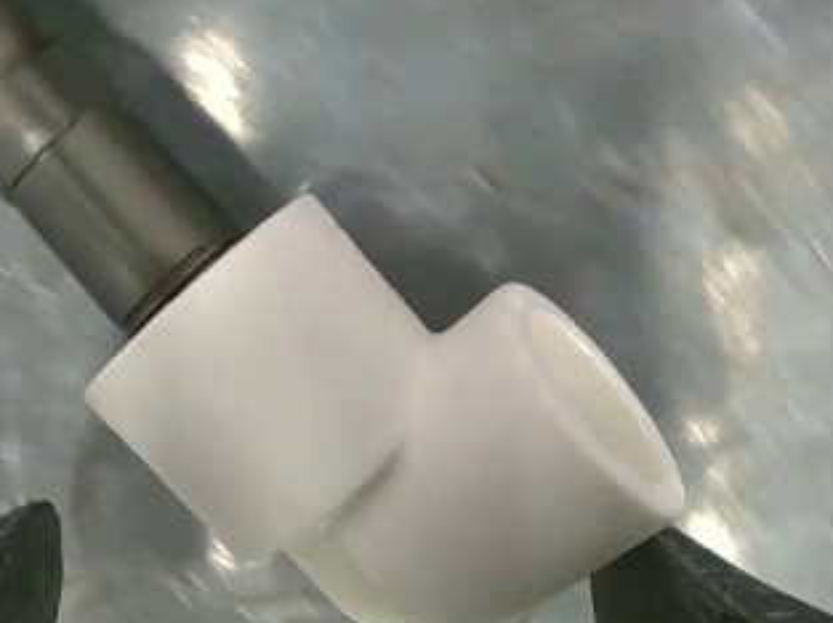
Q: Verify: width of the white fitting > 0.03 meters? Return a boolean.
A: true
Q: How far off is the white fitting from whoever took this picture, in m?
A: Roughly 0.121 meters.
